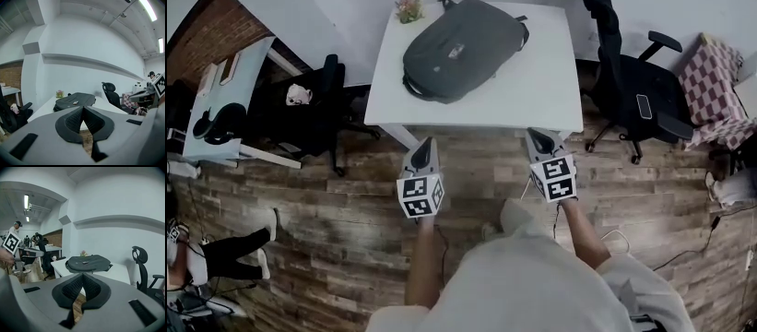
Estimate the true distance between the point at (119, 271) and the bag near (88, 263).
36.0 cm
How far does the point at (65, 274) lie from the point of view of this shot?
37.3 cm
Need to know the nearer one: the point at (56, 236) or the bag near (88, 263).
the bag near (88, 263)
